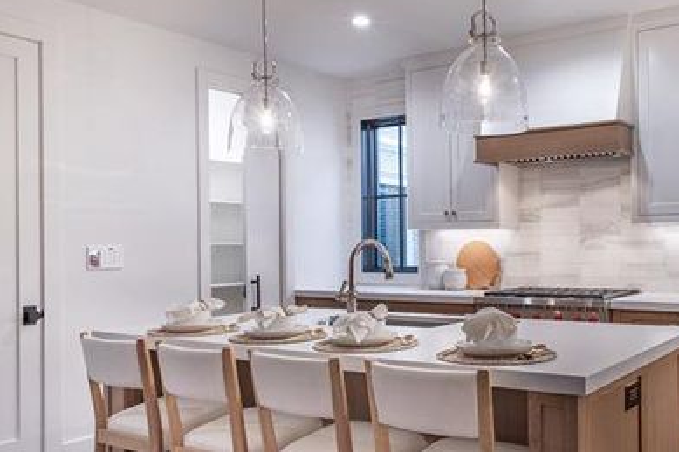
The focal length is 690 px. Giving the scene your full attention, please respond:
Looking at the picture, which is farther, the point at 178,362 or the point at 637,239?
the point at 637,239

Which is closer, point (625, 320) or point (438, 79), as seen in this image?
point (625, 320)

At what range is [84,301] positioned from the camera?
14.6 feet

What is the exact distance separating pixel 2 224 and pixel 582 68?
3.47 metres

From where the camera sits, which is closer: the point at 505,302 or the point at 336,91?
the point at 505,302

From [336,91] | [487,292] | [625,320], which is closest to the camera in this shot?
[625,320]

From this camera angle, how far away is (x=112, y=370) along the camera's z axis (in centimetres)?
283

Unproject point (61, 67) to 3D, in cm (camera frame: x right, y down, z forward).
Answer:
(-152, -90, 440)

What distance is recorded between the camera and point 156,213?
15.8 ft

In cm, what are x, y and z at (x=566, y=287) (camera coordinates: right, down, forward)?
(162, 43, 465)

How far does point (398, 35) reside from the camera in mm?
4788

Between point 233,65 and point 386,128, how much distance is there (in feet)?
4.64

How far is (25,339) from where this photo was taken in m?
4.20

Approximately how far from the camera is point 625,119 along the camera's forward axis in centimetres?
408

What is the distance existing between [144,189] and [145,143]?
0.95ft

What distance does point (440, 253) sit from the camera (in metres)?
5.52

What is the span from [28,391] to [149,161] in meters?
1.53

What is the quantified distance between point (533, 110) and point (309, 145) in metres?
2.06

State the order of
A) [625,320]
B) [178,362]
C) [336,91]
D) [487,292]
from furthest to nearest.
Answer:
[336,91] → [487,292] → [625,320] → [178,362]

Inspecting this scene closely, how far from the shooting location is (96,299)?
177 inches

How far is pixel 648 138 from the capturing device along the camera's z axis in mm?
4032

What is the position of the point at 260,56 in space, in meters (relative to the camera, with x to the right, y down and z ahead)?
(-0.52, -1.25, 5.37)

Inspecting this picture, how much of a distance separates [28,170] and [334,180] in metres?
2.52
